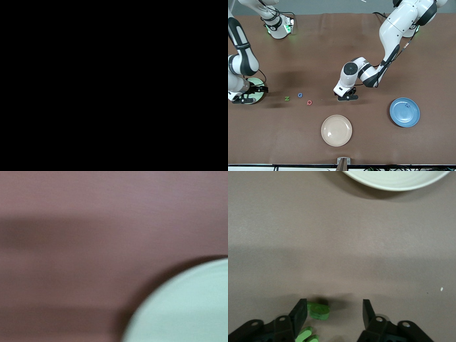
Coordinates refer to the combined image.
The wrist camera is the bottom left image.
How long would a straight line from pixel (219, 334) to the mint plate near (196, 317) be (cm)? about 2.9 centimetres
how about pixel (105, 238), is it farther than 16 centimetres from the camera yes
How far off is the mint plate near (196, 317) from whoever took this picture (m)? about 0.247 metres
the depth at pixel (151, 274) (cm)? about 23.9 centimetres
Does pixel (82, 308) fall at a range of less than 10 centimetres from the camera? no
